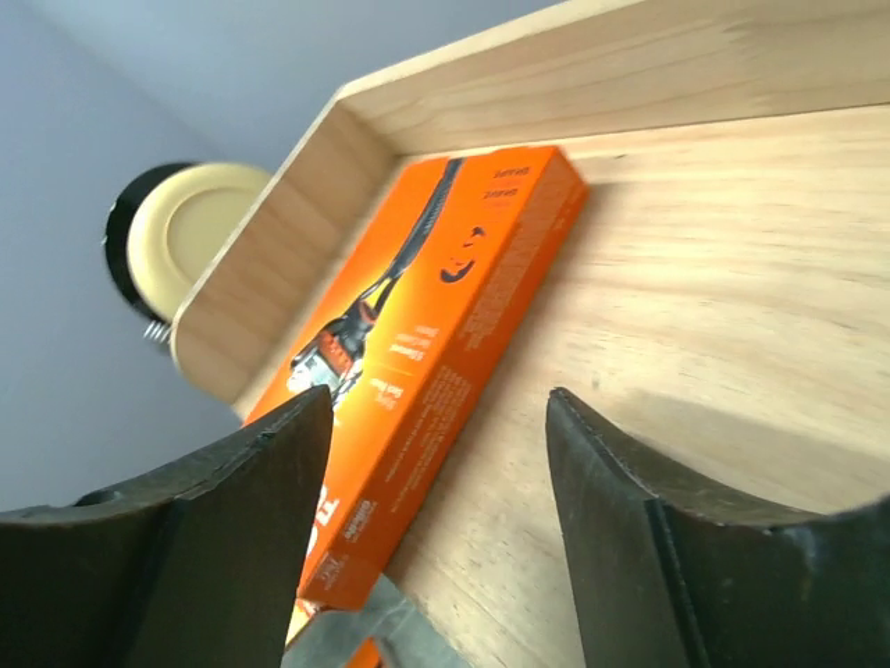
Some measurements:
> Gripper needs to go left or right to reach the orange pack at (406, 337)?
The orange pack at (406, 337)? left.
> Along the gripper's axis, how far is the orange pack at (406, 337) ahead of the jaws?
4.2 centimeters in the pointing direction.
